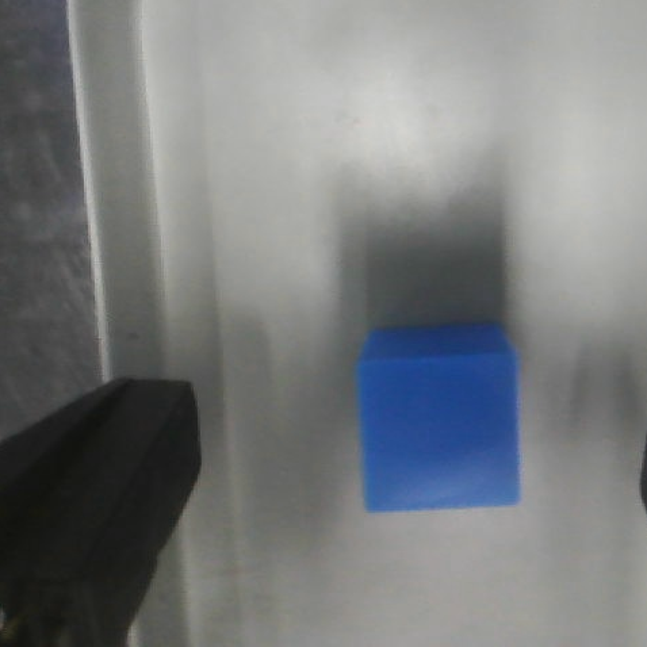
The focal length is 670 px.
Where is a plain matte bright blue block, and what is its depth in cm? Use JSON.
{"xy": [439, 433], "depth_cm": 14.4}
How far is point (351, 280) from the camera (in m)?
0.177
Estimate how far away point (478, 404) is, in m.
0.144
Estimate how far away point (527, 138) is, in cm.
17.3
